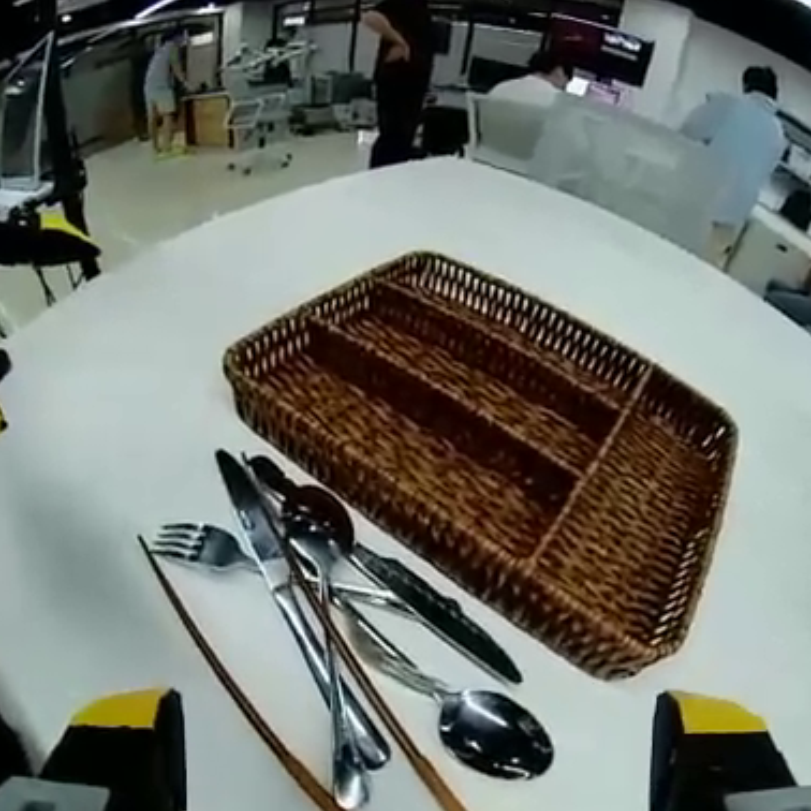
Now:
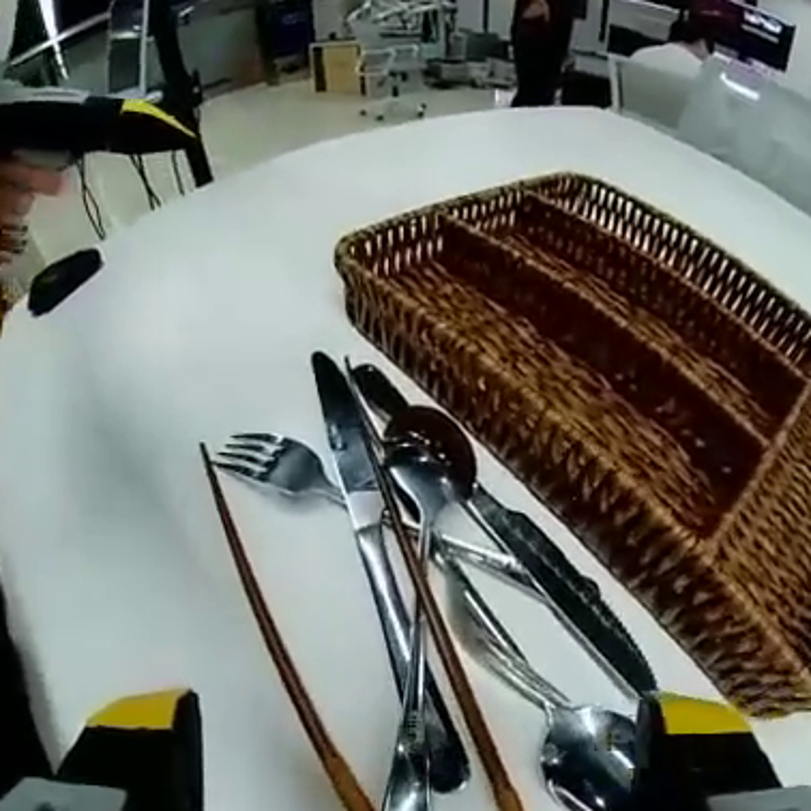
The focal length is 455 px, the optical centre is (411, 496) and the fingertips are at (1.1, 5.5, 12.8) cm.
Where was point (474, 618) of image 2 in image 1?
[370, 640]
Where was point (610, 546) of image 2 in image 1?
[461, 572]
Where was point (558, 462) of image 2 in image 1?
[412, 517]
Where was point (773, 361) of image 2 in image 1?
[592, 400]
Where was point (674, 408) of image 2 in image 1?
[504, 457]
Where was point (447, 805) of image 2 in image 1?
[380, 779]
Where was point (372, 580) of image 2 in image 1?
[291, 625]
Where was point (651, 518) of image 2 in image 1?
[481, 549]
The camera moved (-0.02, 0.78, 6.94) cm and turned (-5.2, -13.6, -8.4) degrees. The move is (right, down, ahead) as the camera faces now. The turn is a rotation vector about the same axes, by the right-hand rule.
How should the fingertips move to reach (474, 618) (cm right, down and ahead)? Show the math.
In image 1: (370, 640)
Lens distortion: too large to triangulate
Depth: about 18.0 cm
Right of the camera: about 2.6 cm
Down from the camera: about 5.0 cm
From the fingertips = (right, down, depth) - fingertips = (2.6, 5.0, 18.0) - (1.1, 5.5, 12.8) = (1.5, -0.5, 5.2) cm
Would closing now pinch that exact spot? no
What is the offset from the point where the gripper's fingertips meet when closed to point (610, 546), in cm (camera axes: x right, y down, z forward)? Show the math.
In image 1: (461, 572)
Lens distortion: too large to triangulate
Depth: about 18.0 cm
Right of the camera: about 8.5 cm
Down from the camera: about 2.1 cm
From the fingertips = (right, down, depth) - fingertips = (8.5, 2.1, 18.0) - (1.1, 5.5, 12.8) = (7.4, -3.4, 5.2) cm
Would closing now pinch that exact spot? no
